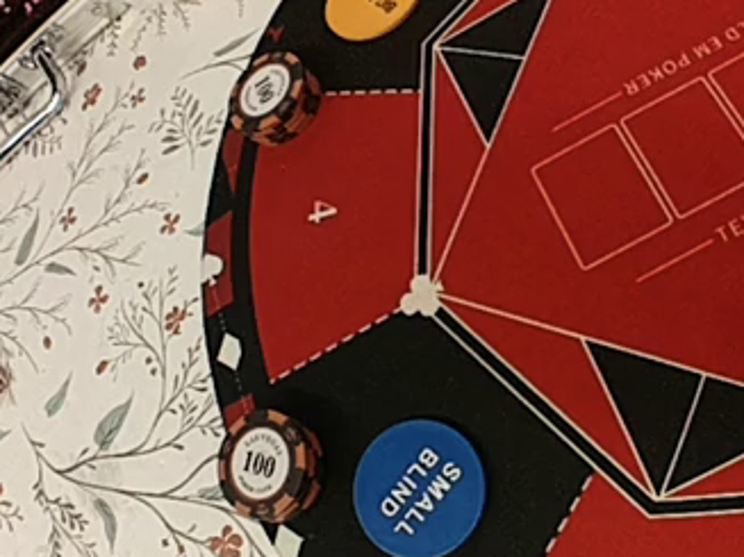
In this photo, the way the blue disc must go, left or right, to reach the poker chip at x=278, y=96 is left.
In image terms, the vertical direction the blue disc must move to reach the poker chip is up.
